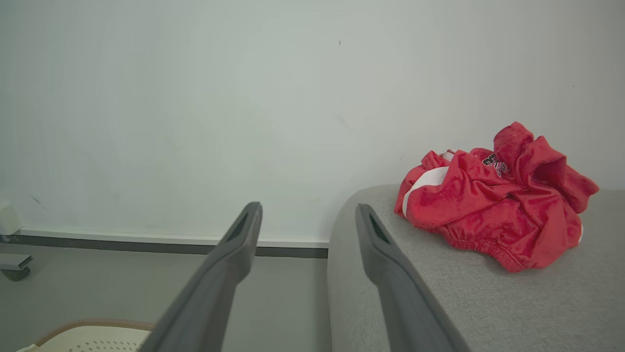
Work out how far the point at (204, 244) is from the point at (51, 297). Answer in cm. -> around 41.7cm
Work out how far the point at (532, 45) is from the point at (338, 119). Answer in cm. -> around 45.2cm
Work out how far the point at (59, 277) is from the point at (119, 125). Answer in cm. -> around 50.1cm
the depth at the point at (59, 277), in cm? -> around 65.6cm
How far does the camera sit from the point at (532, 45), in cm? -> around 47.7cm
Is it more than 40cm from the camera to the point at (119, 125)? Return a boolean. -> true
